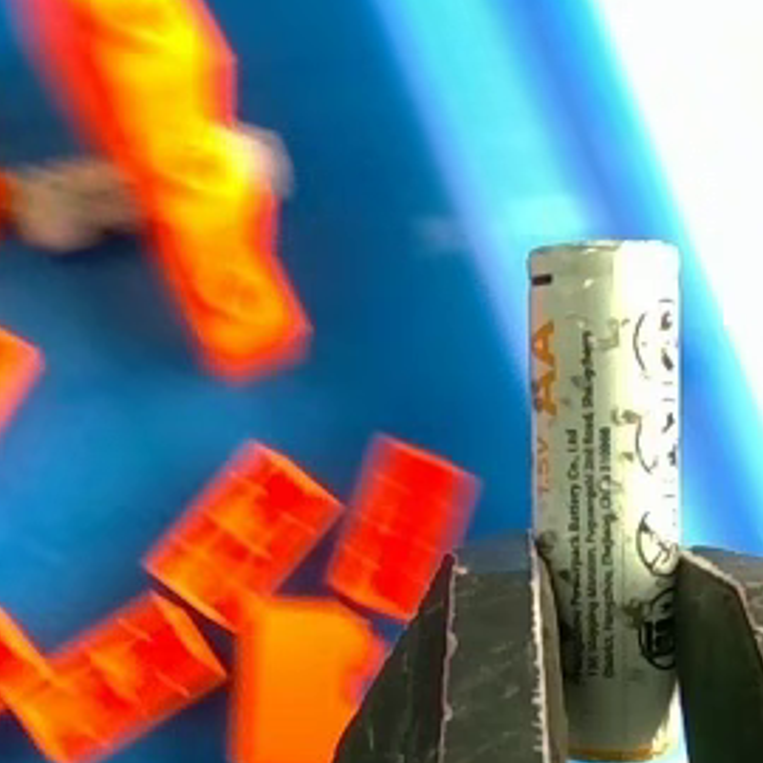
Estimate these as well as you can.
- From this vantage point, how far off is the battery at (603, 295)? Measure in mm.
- roughly 99 millimetres
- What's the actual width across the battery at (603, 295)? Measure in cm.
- roughly 1.4 centimetres
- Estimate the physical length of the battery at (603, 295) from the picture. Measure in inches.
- roughly 1.9 inches
